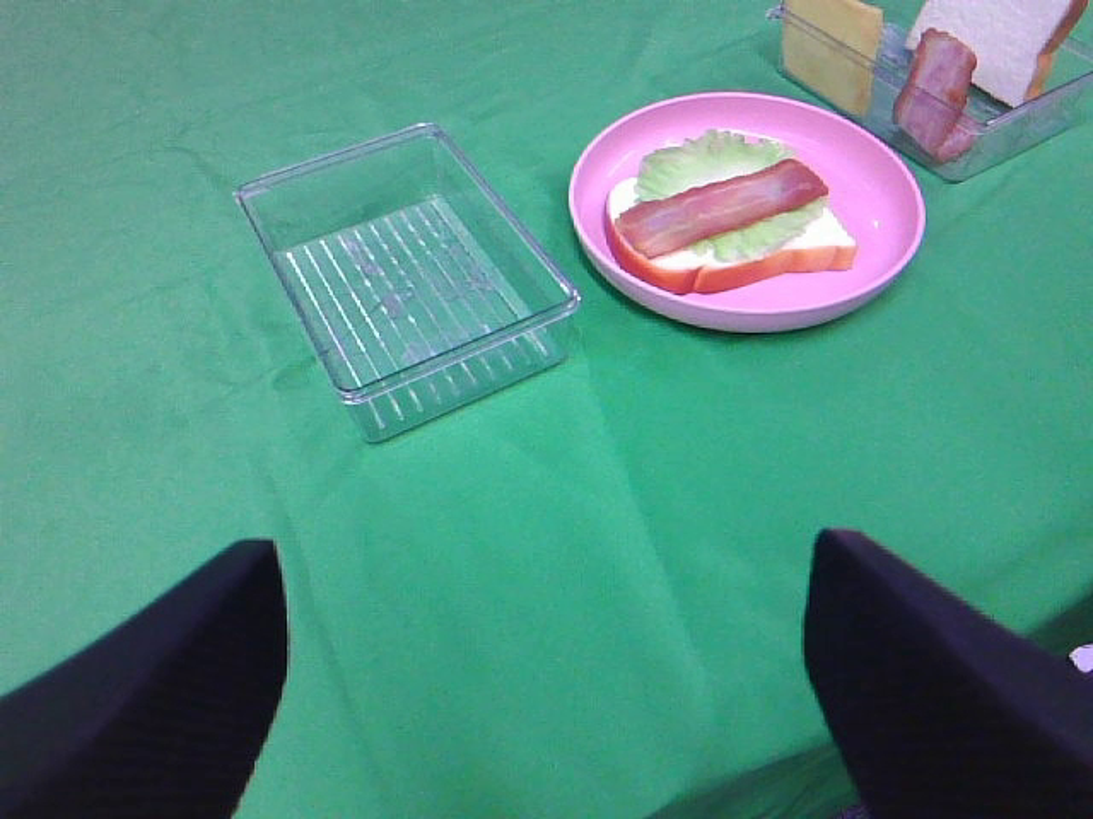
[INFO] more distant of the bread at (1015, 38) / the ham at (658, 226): The bread
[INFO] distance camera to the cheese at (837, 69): 60 centimeters
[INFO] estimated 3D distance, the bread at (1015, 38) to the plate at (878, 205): 18 centimeters
